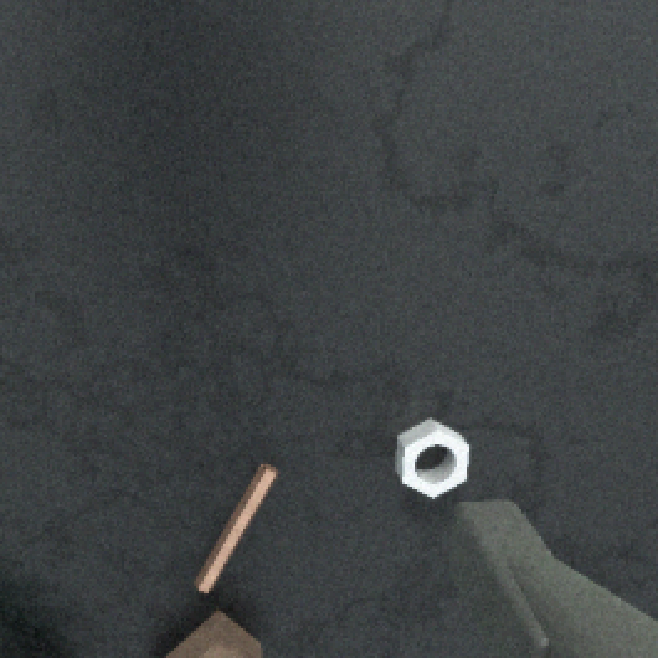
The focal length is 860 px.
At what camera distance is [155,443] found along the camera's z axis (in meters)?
0.345

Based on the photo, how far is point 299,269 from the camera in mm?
336

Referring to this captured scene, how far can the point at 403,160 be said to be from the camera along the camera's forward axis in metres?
0.332

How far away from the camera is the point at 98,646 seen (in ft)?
1.197

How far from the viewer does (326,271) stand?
1.109 ft

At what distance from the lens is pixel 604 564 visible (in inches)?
15.31

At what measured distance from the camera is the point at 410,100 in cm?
32.8

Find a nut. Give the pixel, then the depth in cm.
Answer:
(438, 475), 35.8 cm
